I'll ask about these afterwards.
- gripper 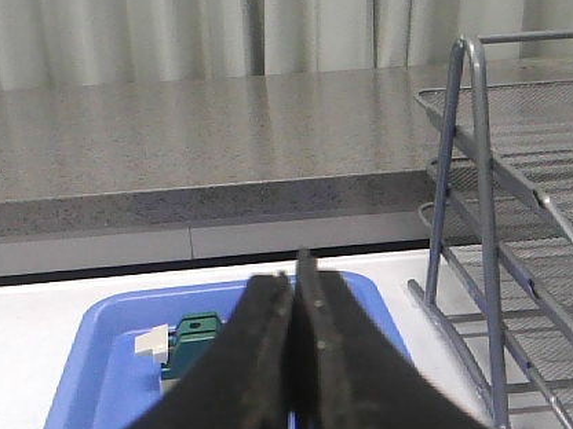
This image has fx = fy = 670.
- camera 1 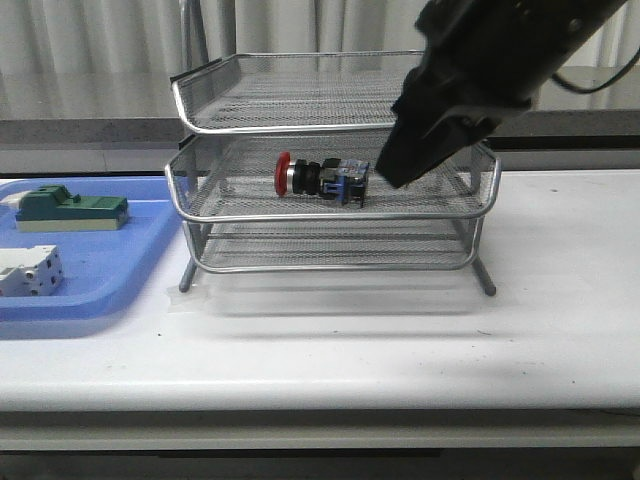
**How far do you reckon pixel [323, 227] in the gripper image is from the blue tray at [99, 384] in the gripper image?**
approx. 29.9cm

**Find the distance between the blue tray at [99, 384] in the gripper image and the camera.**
approx. 55.4cm

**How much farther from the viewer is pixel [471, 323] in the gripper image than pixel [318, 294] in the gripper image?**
approx. 49.6cm

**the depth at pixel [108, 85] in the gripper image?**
approx. 124.2cm

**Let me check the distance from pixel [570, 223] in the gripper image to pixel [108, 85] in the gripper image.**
approx. 102.5cm

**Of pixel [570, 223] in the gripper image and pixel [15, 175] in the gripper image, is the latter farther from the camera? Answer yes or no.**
yes

